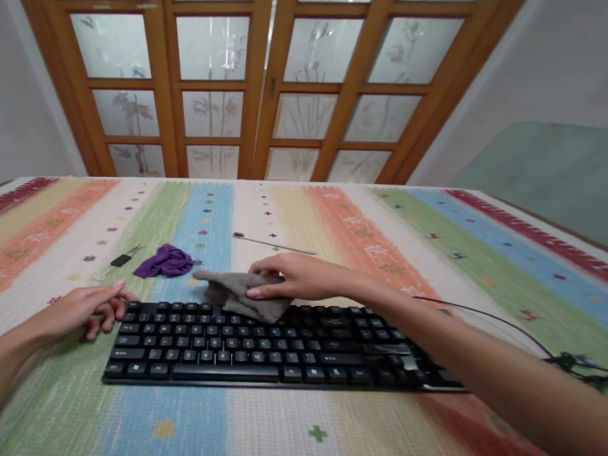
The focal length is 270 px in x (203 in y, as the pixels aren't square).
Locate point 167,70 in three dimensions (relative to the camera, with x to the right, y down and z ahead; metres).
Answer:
(-0.819, -1.277, 1.627)

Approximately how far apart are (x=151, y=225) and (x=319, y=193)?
19.61 inches

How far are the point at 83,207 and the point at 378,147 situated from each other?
2153 mm

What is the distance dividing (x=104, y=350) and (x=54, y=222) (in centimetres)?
43.0

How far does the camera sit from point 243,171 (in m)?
2.250

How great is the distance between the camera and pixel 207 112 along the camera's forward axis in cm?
188.6

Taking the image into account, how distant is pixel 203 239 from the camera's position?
51.5 centimetres

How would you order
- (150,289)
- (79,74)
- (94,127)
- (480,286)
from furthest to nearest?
(94,127) > (79,74) > (480,286) > (150,289)

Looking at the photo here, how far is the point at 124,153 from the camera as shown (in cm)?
189.3

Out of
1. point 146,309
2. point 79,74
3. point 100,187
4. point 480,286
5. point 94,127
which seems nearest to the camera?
point 146,309

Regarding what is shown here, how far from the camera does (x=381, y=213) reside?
0.780m

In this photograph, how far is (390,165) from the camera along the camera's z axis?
2.467 metres

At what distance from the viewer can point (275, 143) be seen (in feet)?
7.215

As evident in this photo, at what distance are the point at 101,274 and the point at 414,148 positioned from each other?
2.433 m

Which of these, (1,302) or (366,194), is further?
(366,194)

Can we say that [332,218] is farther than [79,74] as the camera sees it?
No

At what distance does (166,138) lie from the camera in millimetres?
1884

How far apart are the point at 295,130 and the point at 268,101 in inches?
12.26

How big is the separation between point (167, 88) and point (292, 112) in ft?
2.766

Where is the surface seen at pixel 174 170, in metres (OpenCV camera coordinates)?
(-1.013, -0.627, 2.054)

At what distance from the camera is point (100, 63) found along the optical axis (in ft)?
4.723

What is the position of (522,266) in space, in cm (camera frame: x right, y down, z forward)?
(38.7, 10.2, 65.4)

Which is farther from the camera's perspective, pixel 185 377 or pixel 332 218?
pixel 332 218
